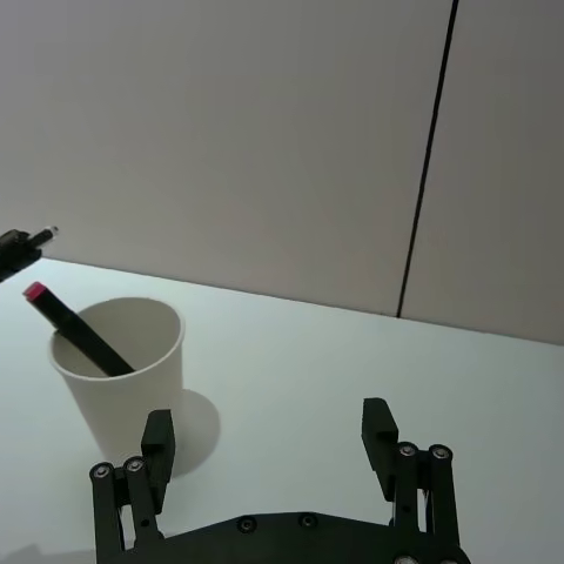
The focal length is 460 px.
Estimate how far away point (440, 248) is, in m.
0.444
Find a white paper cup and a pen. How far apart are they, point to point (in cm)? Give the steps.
White paper cup: pixel (143, 328), depth ~ 35.3 cm
Pen: pixel (15, 249), depth ~ 16.1 cm
Gap in the image plane ~ 4.7 cm
Depth gap = 35.3 - 16.1 = 19.2 cm
Total distance = sqrt(gap in the image plane**2 + depth gap**2) = sqrt(4.7**2 + 19.2**2) = 19.8 cm
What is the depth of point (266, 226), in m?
0.495
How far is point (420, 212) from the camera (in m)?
0.431
